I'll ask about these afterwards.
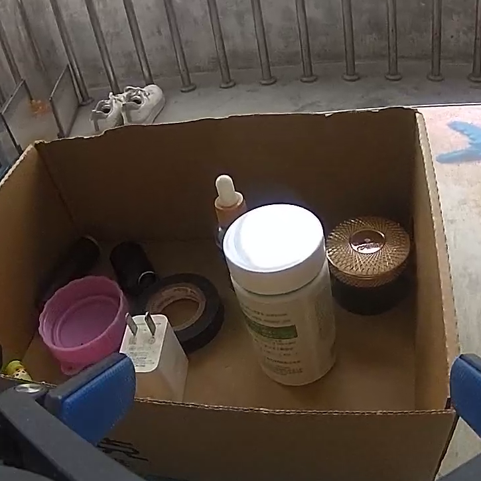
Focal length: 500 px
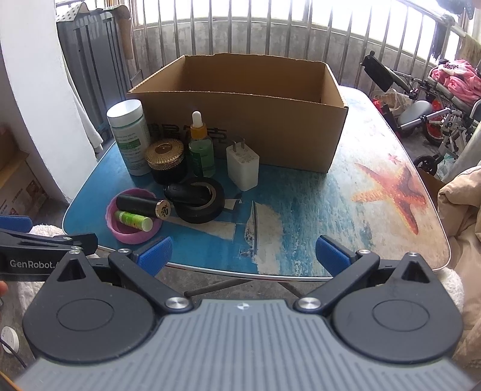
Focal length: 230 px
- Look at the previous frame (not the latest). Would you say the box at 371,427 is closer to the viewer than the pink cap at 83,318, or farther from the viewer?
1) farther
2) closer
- 2) closer
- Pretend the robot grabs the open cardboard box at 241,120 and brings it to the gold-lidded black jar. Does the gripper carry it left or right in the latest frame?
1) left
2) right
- 1) left
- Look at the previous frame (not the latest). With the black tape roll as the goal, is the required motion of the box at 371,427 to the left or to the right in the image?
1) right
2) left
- 2) left
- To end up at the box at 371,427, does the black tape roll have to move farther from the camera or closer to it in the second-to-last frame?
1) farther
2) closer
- 2) closer
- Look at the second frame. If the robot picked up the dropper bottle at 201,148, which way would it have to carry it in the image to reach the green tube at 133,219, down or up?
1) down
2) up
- 1) down
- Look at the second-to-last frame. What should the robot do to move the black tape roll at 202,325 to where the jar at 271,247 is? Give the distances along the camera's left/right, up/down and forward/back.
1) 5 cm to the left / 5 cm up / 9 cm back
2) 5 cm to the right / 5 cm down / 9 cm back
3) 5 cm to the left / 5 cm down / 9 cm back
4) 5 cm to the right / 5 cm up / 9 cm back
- 4) 5 cm to the right / 5 cm up / 9 cm back
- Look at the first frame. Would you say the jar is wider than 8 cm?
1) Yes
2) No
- 2) No
